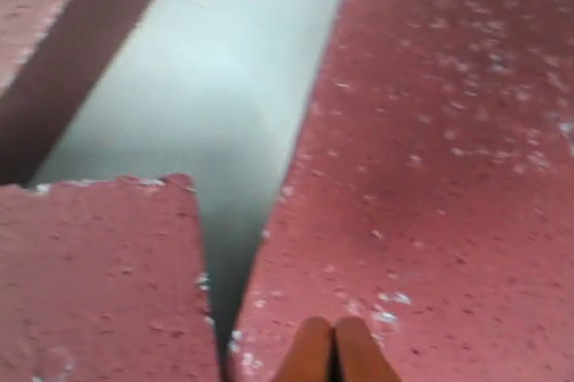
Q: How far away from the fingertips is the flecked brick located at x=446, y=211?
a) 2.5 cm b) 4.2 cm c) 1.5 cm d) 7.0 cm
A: d) 7.0 cm
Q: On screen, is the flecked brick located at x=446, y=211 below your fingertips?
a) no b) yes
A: a) no
